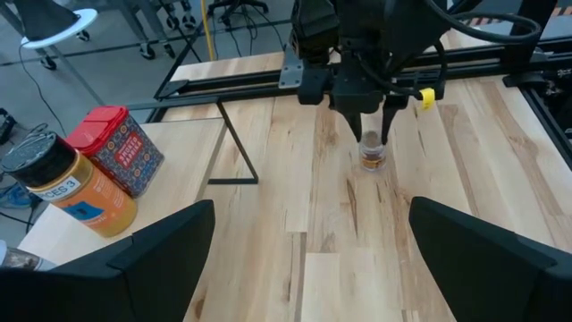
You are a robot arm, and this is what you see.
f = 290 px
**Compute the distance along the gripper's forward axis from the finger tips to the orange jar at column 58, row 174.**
11.9 cm

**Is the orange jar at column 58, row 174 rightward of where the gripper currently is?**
no

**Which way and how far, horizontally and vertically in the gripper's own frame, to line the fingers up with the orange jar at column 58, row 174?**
left: 19.7 cm, then down: 3.2 cm

